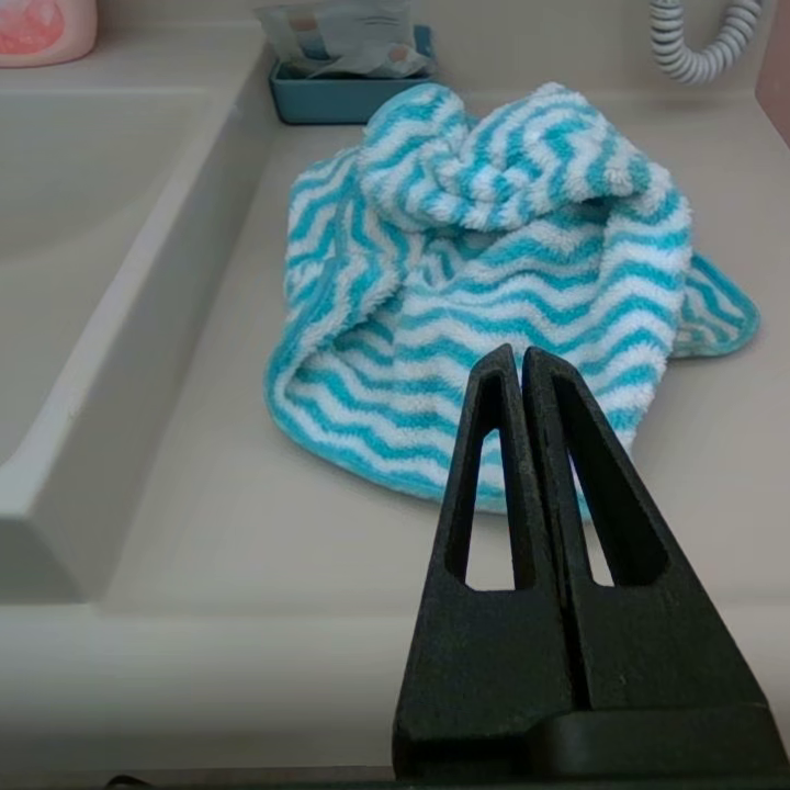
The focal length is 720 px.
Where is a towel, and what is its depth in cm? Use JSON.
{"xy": [494, 264], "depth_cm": 33.0}
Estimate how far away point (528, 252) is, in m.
0.324
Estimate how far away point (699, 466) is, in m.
0.300
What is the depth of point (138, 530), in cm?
28.4
